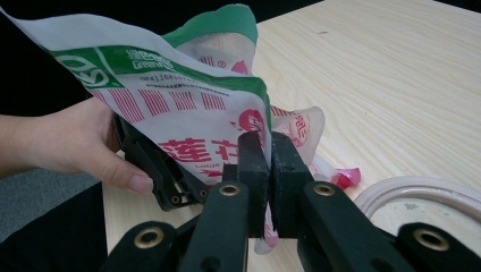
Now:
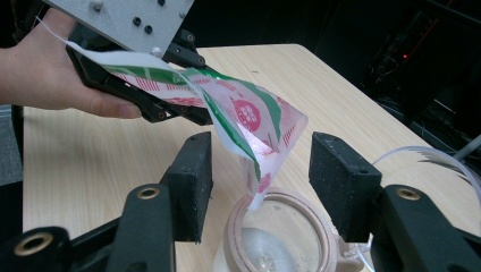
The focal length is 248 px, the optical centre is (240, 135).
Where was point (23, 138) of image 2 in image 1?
hidden
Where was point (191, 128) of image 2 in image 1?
hidden
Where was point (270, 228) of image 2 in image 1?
hidden
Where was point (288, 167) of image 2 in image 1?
[399, 140]
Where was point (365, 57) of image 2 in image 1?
out of view
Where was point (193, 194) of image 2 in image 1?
on the gripper
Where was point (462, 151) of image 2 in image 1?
out of view
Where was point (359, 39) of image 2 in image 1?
out of view
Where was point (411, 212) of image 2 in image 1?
on the gripper
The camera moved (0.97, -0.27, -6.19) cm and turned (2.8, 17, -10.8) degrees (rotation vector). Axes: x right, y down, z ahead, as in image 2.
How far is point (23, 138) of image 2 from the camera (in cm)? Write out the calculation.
In image 1: hidden, so can't triangulate
Depth by eye: about 29.6 cm
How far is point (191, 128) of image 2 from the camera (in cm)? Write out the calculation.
In image 1: hidden, so can't triangulate
Depth by eye: about 35.6 cm
